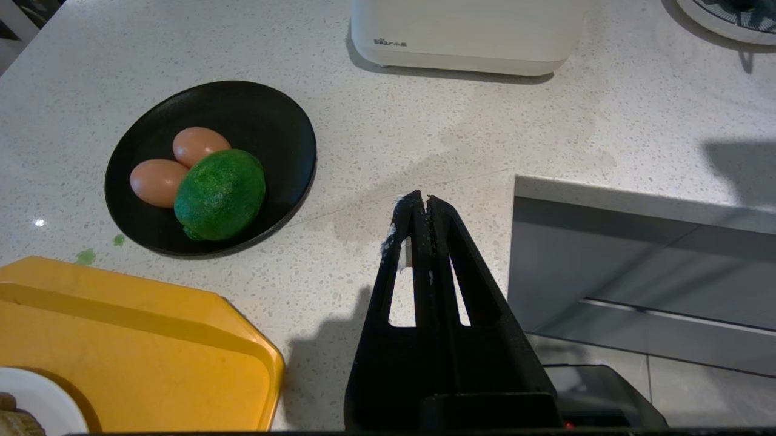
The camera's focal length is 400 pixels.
the on-screen vertical direction for getting the bumpy green lime at pixel (219, 194) to the black plate at pixel (267, 122) is up
The vertical direction in the picture that takes the black plate at pixel (267, 122) to the yellow tray at pixel (122, 339) is down.
Moving the yellow tray at pixel (122, 339) over to the black plate at pixel (267, 122) requires a horizontal shift in the frame to the right.
To be in the horizontal centre of the wrist-camera image, the bumpy green lime at pixel (219, 194) would need to be nudged to the right.
